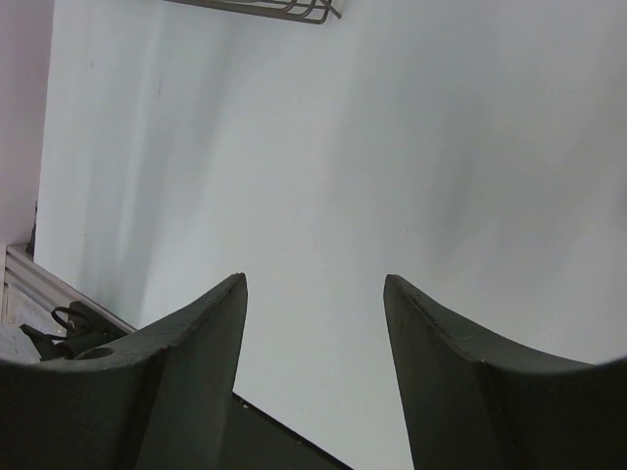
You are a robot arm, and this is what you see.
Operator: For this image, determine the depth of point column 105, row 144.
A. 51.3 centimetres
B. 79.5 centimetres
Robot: A
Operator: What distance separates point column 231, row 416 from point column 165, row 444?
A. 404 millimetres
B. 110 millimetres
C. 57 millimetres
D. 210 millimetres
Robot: A
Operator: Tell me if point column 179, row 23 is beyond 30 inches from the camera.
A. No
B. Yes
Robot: A
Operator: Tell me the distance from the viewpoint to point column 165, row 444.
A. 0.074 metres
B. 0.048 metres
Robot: A
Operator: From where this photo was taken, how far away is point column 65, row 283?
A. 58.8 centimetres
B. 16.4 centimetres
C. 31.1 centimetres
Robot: A
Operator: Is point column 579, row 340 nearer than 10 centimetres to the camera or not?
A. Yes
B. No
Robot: B
